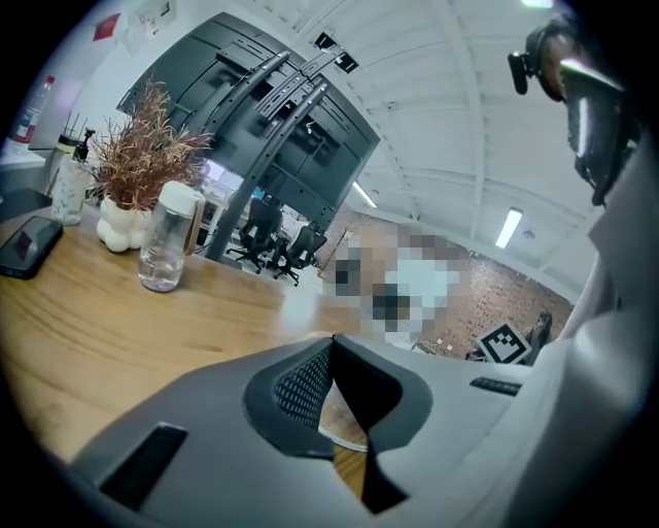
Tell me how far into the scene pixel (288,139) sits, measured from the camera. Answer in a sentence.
It's 0.55 m away.
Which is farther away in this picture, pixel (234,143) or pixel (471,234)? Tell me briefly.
Looks like pixel (471,234).
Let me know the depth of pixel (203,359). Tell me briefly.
0.14 m from the camera.
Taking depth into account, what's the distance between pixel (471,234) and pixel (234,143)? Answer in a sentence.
They're about 3.97 m apart.
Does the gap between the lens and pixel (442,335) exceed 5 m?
Nope.
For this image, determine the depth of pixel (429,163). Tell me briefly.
Approximately 2.01 m.
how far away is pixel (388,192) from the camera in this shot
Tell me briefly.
Roughly 3.43 m.
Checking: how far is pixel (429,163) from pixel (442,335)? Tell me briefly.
About 3.18 m, straight-line.
